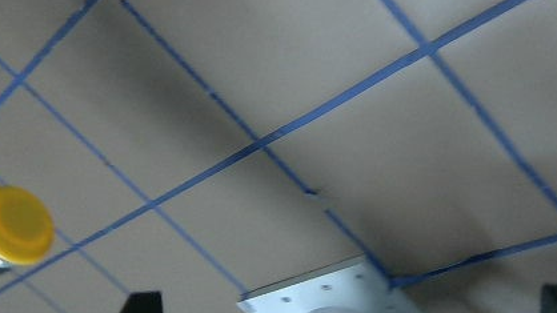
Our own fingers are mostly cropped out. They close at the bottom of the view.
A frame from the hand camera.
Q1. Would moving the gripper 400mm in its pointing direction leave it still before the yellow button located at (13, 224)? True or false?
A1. false

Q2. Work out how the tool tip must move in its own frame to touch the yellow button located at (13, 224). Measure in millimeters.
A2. The TCP reaches the yellow button located at (13, 224) after a tool-frame translation of 182mm left, 50mm down and 199mm forward.

